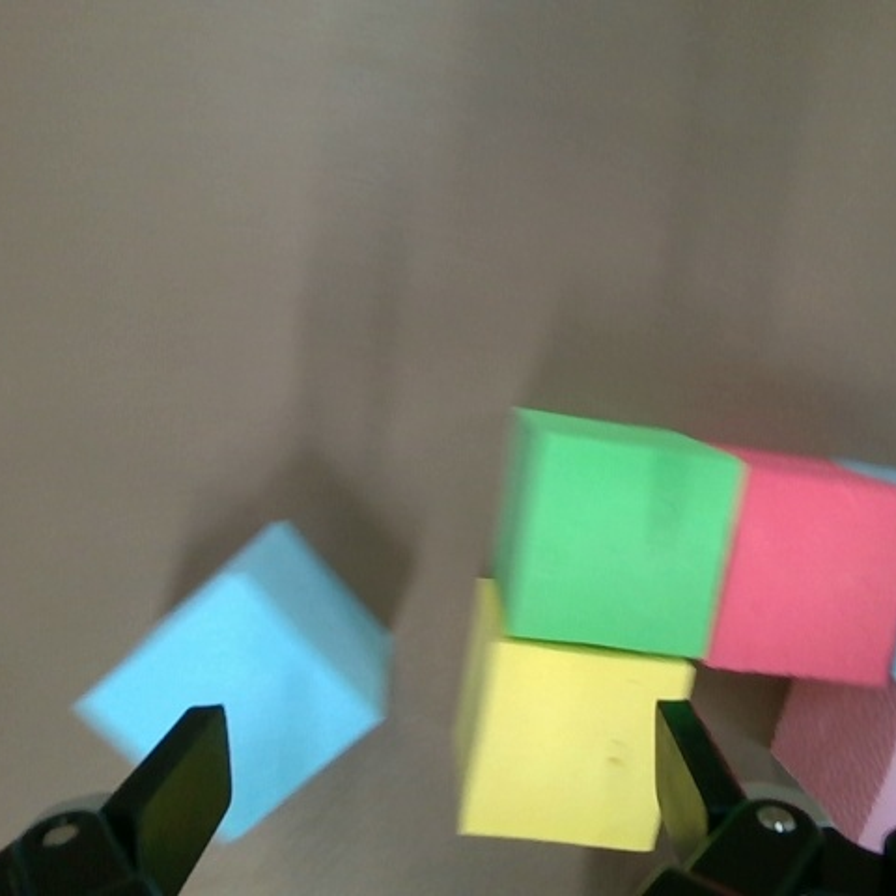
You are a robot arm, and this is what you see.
- the green block located at (x=616, y=532) vertical misalignment, end effector frame (cm): up 3.1
- Up/down to aim the fingers at the red block located at (x=820, y=566) (camera frame): up
- the red block located at (x=820, y=566) left or right of hand: right
- remaining stroke from the gripper tips to the green block located at (x=616, y=532) (cm): 4.7
